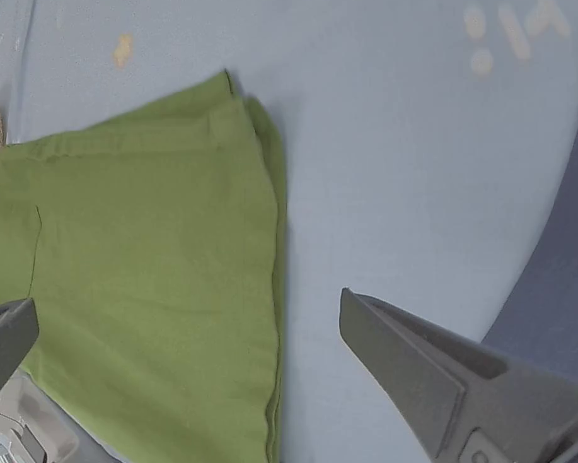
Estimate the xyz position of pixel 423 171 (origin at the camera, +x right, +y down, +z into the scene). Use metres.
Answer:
(0.064, -0.025, 0.155)

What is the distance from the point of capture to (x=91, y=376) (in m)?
0.26

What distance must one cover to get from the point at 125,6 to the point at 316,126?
0.25 metres

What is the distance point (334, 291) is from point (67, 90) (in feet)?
1.22

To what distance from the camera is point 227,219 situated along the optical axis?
0.660 feet

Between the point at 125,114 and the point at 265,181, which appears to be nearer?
the point at 265,181

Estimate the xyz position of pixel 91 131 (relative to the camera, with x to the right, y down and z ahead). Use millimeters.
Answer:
(-177, -86, 250)

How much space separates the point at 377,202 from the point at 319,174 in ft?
0.11

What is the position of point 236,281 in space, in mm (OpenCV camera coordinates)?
(-30, 30, 199)

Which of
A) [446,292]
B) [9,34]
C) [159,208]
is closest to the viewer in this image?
[446,292]

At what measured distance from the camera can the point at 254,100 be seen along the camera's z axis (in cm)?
18.9

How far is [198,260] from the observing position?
0.21 meters

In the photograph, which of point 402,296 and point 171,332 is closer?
point 402,296

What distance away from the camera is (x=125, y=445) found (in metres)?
0.23

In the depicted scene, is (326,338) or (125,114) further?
(125,114)

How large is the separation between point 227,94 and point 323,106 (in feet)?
0.21

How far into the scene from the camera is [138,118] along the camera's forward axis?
23.3 centimetres

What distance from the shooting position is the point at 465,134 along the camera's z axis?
5.65 inches

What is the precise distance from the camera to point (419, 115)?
151mm

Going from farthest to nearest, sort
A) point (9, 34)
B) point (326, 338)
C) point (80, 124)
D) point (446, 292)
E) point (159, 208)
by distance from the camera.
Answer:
point (9, 34) > point (80, 124) > point (159, 208) > point (326, 338) > point (446, 292)

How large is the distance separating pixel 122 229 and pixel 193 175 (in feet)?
0.26

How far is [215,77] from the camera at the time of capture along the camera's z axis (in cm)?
19.6

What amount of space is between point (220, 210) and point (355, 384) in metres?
0.12
